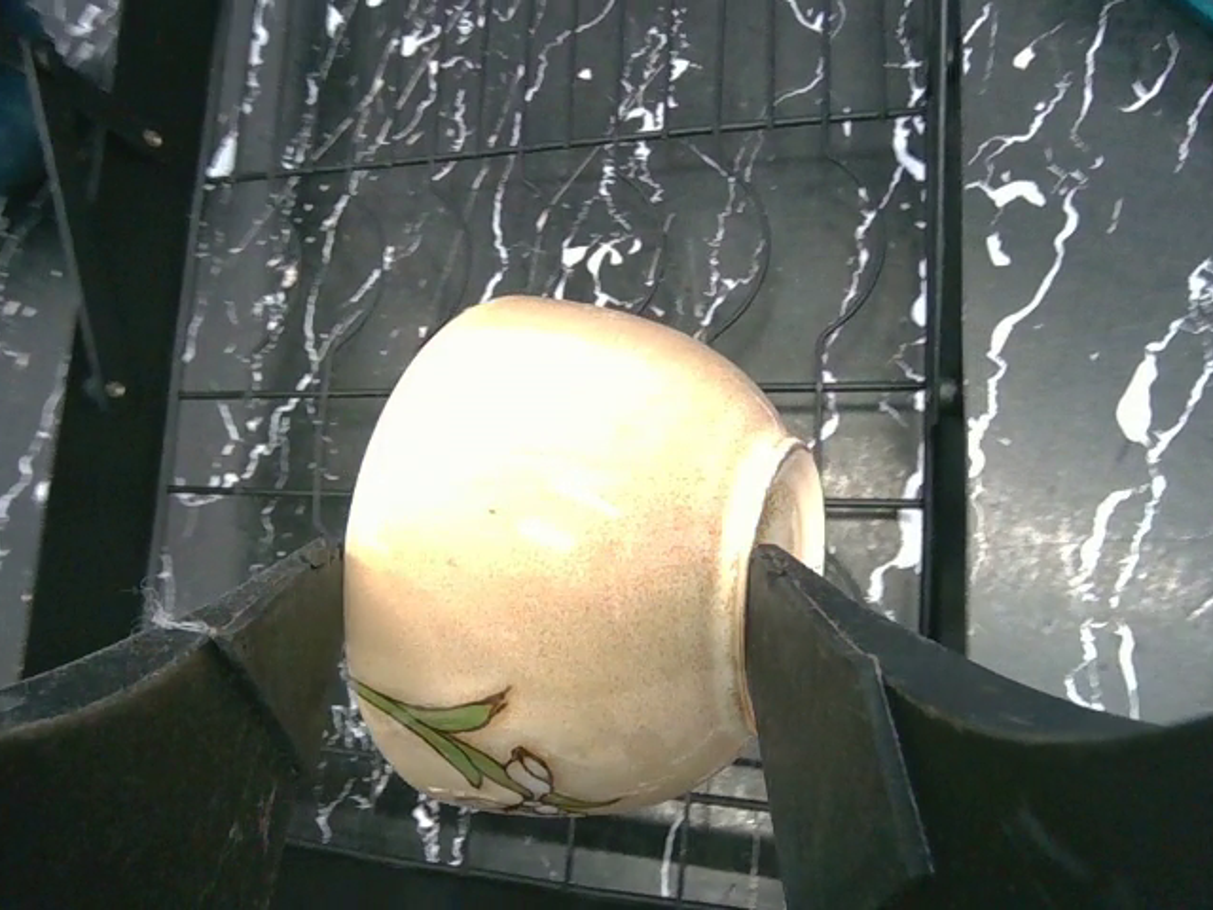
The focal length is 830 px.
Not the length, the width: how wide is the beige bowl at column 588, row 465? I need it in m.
0.069 meters
